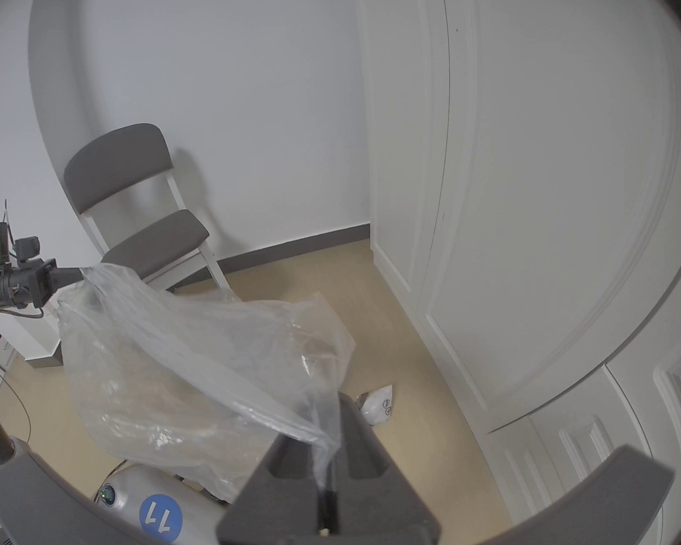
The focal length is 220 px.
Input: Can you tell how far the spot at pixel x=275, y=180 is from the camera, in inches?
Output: 34.0 inches
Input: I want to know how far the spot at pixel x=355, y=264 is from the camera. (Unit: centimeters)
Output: 103.1 centimeters
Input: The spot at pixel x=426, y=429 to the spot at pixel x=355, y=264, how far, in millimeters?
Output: 738 millimeters
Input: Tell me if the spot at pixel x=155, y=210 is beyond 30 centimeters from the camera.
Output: Yes
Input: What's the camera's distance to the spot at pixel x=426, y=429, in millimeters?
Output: 477 millimeters
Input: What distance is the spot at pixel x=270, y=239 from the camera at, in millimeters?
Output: 1028 millimeters
